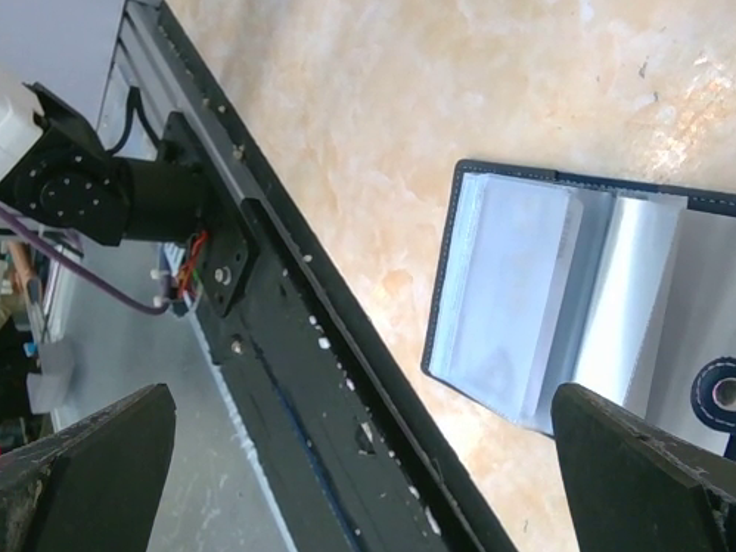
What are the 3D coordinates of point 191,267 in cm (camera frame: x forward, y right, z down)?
(50.6, -13.9, -0.6)

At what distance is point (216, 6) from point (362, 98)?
8.94 inches

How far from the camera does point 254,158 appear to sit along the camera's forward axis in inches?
18.59

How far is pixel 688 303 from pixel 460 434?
12.7cm

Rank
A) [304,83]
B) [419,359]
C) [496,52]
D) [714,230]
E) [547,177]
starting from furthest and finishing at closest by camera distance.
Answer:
[304,83] > [419,359] > [496,52] > [547,177] > [714,230]

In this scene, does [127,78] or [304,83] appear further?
[127,78]

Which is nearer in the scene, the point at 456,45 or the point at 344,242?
the point at 456,45

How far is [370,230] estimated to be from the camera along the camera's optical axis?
35.3 cm

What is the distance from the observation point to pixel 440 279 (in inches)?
11.88

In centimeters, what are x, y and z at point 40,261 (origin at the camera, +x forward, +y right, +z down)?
(97.1, -49.5, -2.0)

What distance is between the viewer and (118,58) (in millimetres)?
712

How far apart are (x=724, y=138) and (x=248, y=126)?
1.121 feet

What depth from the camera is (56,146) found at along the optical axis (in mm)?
418

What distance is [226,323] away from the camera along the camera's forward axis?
477 mm

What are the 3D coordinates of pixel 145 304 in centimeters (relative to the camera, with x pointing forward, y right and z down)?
(61.7, -21.4, 2.8)

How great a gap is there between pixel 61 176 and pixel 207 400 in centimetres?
19.8

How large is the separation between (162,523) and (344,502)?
29.0cm

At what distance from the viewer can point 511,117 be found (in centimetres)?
27.7

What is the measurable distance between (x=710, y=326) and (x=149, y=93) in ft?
1.881

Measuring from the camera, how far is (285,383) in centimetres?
41.7

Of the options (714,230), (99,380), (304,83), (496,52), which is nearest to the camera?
(714,230)

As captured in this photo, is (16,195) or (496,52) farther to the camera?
(16,195)

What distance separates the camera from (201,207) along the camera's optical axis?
49.7cm
